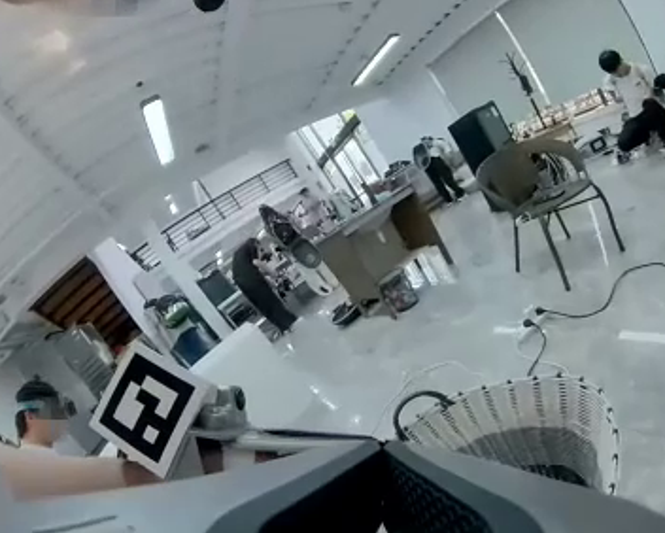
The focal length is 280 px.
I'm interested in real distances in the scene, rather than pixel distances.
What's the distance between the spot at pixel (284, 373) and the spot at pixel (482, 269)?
About 5.1 feet.

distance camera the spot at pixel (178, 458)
About 0.4 feet.

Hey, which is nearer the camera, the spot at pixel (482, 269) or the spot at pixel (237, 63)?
The spot at pixel (482, 269).

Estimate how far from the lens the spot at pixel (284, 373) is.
About 6.3 feet.

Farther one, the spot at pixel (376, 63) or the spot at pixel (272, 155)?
The spot at pixel (272, 155).

